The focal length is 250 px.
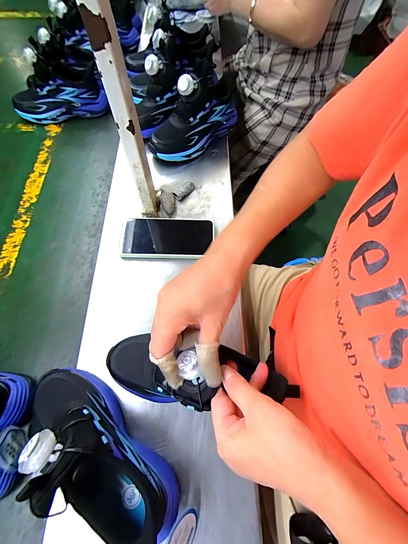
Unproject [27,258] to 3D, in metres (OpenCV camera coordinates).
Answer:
(-0.317, -0.024, 0.453)

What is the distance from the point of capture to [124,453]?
9.83 inches

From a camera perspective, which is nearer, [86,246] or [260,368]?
[260,368]

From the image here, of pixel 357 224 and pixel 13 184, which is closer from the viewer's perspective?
pixel 357 224

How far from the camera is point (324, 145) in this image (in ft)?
0.807

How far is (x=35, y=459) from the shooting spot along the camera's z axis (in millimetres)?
202

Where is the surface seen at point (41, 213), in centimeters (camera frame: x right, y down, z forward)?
(-32.3, -11.6, 50.0)

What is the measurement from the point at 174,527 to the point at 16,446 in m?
0.211

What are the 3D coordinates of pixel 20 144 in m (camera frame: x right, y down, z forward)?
(-0.427, -0.295, 0.585)

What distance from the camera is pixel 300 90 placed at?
27.86 inches

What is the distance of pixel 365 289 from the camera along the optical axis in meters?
0.168

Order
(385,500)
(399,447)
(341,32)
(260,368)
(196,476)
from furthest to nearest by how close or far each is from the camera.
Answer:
1. (341,32)
2. (196,476)
3. (260,368)
4. (385,500)
5. (399,447)

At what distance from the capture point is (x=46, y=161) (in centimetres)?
55.9

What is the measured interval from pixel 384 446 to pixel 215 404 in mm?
130

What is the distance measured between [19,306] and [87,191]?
253 millimetres

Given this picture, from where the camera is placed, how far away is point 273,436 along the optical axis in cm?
18.6

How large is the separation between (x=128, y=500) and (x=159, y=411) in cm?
8.8

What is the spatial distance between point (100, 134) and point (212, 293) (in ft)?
1.861

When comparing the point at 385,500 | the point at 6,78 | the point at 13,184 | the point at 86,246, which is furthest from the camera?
the point at 6,78

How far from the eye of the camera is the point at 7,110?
0.888 meters

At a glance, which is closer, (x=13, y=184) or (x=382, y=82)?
(x=382, y=82)

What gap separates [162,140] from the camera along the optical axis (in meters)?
0.492

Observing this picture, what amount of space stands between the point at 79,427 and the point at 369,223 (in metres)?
0.303
